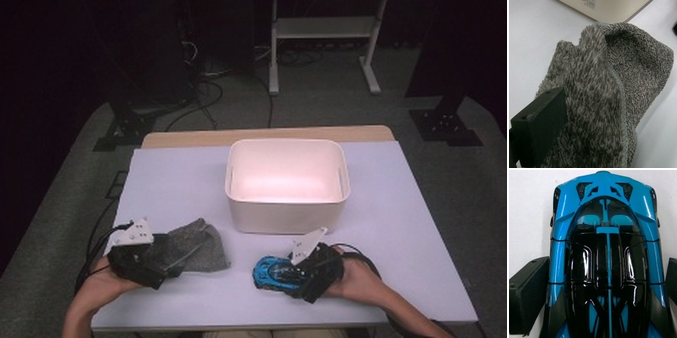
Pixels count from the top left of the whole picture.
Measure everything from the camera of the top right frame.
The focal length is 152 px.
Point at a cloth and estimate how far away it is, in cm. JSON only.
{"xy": [608, 87], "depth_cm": 12.1}
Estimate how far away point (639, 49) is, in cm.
16.7
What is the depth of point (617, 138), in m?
0.116
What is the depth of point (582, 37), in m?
0.126
